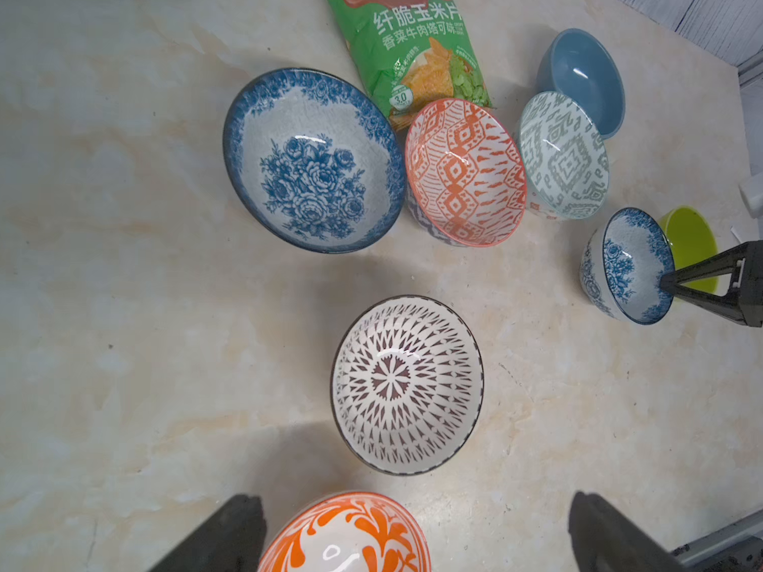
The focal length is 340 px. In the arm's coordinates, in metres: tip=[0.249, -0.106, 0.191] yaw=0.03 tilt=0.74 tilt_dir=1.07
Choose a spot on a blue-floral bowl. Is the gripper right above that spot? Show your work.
Blue-floral bowl: at (626, 263)
Spot straight below the gripper: (301, 412)
Offset right in the image: about 0.339 m
Offset up in the image: about 0.138 m
Image right, in the arm's axes = (cos(yaw), sin(yaw)) = (cos(0.03), sin(0.03)) = (1.000, 0.030)
Image up, in the arm's axes = (-sin(yaw), cos(yaw)) = (-0.030, 1.000)
Move = offset right * image right + offset up * image up = 0.339 * (1.000, 0.030) + 0.138 * (-0.030, 1.000) = (0.335, 0.148) m
Goal = tip + move = (0.249, -0.106) + (0.335, 0.148) = (0.584, 0.042) m
Distance to move = sqrt(0.335^2 + 0.148^2) = 0.366 m
Lined up (within 0.02 m)? 0.366 >= 0.02, so no
